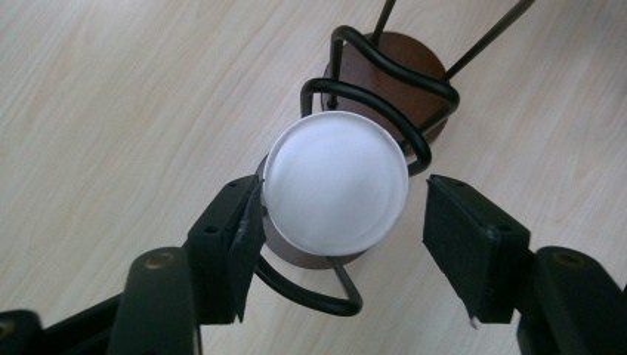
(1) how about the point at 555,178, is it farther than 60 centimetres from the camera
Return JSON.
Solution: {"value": false}
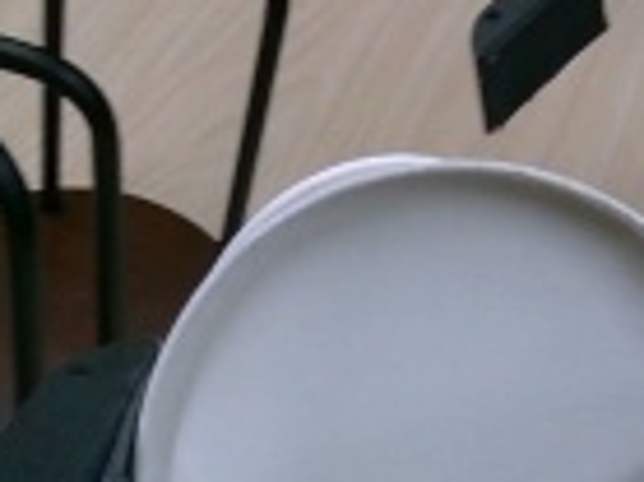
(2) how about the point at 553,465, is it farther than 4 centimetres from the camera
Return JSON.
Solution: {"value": true}
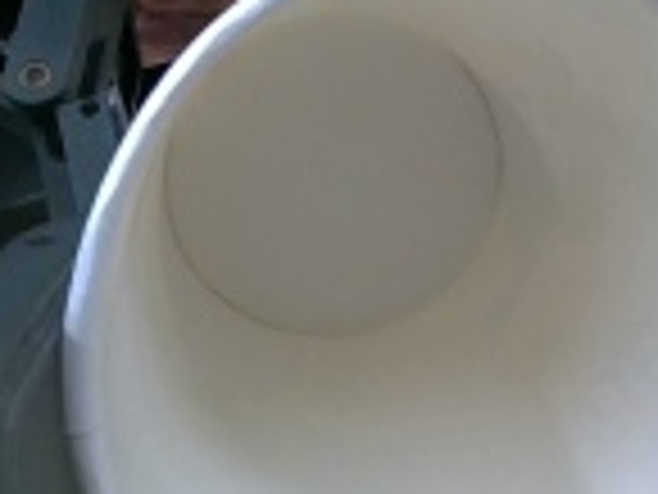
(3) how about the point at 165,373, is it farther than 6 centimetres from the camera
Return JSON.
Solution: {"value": true}
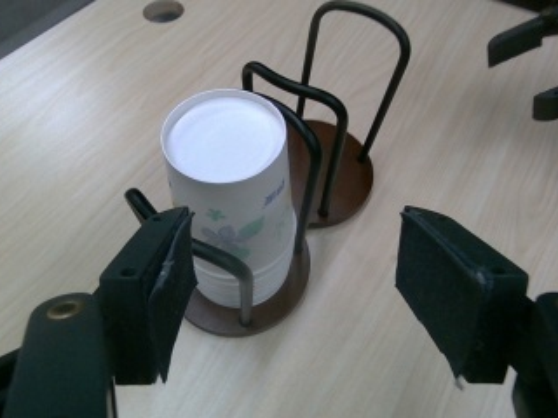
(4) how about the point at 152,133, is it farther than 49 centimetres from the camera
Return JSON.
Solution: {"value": false}
